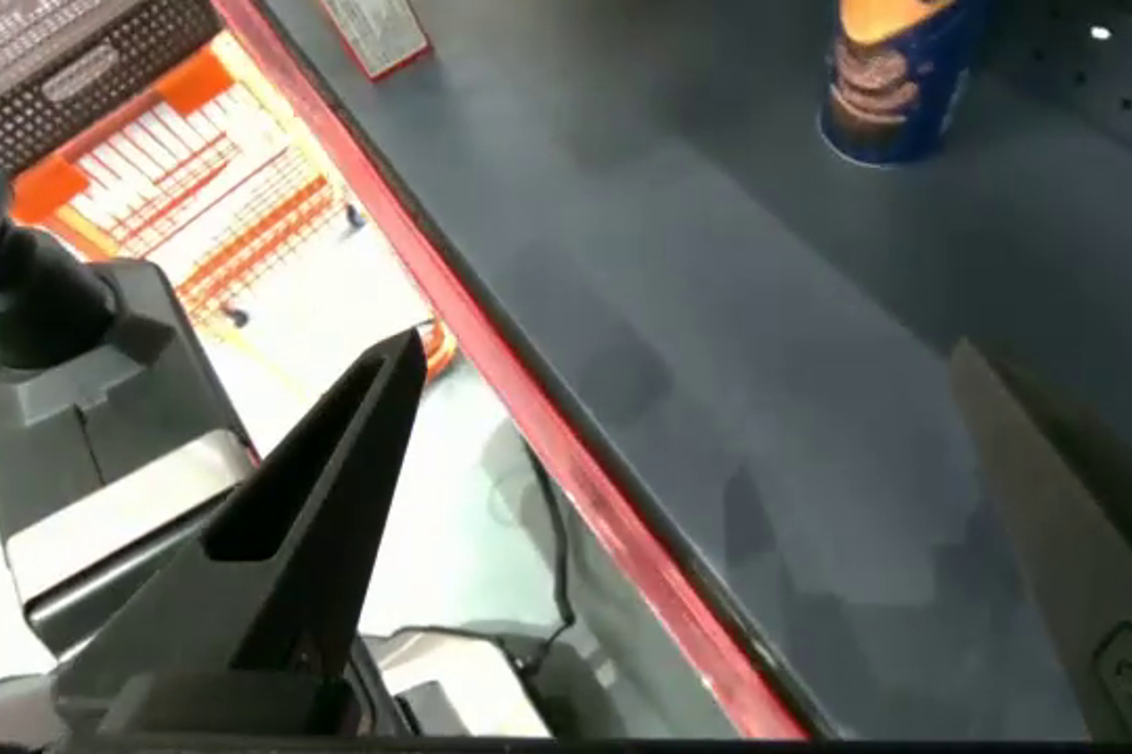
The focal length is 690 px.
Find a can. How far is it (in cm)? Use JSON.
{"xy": [904, 45], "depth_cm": 29.4}
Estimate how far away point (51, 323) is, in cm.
44.1
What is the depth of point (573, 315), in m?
0.350
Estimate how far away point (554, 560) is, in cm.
125.2
